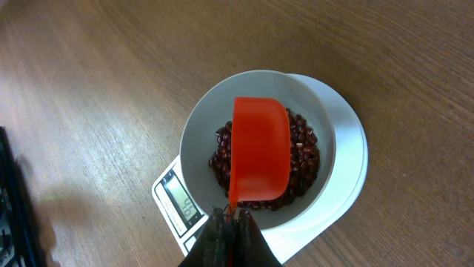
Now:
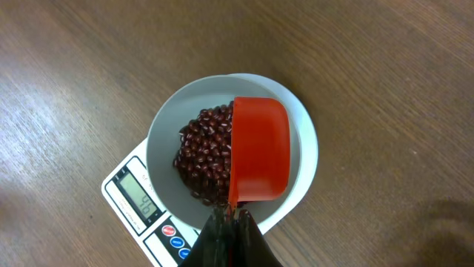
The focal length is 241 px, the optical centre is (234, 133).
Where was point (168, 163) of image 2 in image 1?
[204, 163]
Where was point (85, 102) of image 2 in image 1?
[146, 115]
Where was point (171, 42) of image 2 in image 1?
[217, 56]
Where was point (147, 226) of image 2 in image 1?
[187, 228]
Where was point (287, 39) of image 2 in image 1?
[331, 39]
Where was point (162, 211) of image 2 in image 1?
[201, 214]
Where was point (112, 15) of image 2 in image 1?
[171, 40]
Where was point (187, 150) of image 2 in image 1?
[223, 150]
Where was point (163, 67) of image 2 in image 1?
[209, 79]
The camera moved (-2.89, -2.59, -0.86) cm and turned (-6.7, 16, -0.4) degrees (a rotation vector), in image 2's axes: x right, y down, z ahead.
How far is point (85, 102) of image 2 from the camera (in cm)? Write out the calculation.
In image 1: (146, 115)
Lens distortion: small
Corrected for the turn = (146, 115) rotated by (6.7, -16, 0.4) degrees = (56, 80)
Disparity in x = 56 - 85 = -29 px
Pixels from centre = 56 - 234 = -178 px
Depth = (focal length * move right - pixels from centre * move ahead) / disparity = (241 * (-2.89) - (-178) * (-0.86)) / (-29) = (-696.49 - 153.08) / (-29) = -849.57 / (-29) = 29.3 cm
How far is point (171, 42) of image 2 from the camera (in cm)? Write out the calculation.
In image 1: (217, 56)
Lens distortion: small
Corrected for the turn = (217, 56) rotated by (6.7, -16, 0.4) degrees = (144, 17)
Disparity in x = 144 - 171 = -27 px
Pixels from centre = 144 - 234 = -90 px
Depth = (focal length * move right - pixels from centre * move ahead) / disparity = (241 * (-2.89) - (-90) * (-0.86)) / (-27) = (-696.49 - 77.4) / (-27) = -773.89 / (-27) = 28.7 cm
